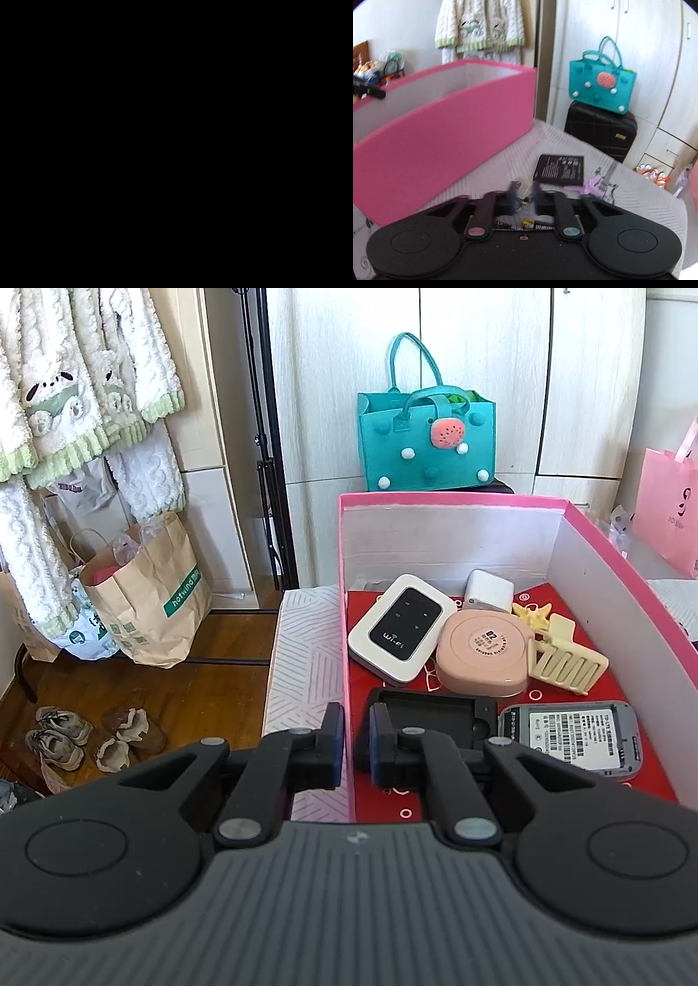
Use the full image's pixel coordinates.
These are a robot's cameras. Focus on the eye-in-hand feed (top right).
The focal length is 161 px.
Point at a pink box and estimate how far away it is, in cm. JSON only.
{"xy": [450, 138], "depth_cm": 15.7}
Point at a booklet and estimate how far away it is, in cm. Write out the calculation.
Location: (560, 170)
Opposite edges: (535, 169), (583, 171)
Size in pixels = sqrt((583 - 535)^2 + (171 - 169)^2) = 48 px
True size: about 6.3 cm
Distance = focal length * true size / size in pixels = 161 * 6.3 / 48 = 21.1 cm
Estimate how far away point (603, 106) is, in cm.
65.0
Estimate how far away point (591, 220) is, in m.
0.067
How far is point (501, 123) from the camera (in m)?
0.214
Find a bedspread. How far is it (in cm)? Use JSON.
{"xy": [640, 207], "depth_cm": 16.6}
